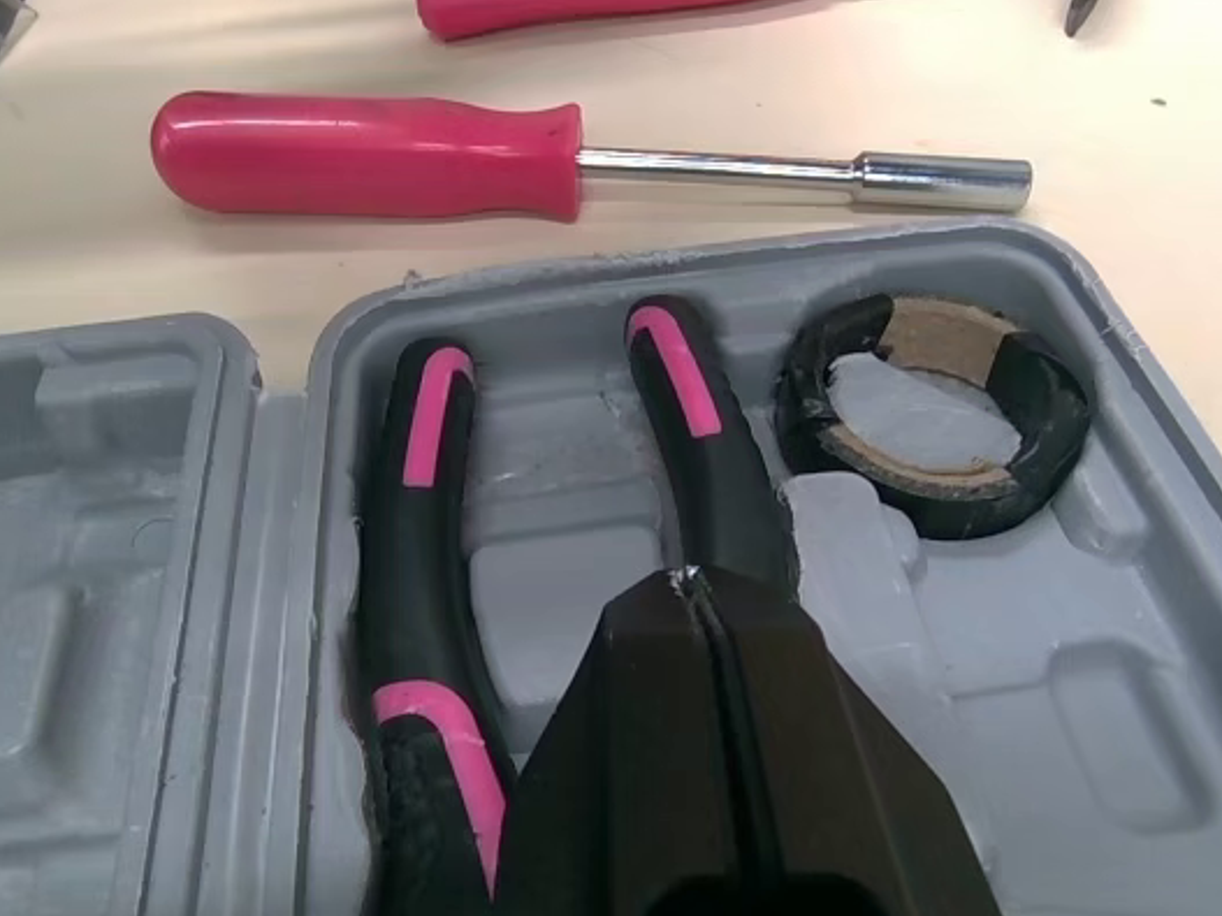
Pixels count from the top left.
> Measure the width of the dark tape roll from the image.
A) 0.008 metres
B) 0.043 metres
C) 0.014 metres
D) 0.025 metres
B
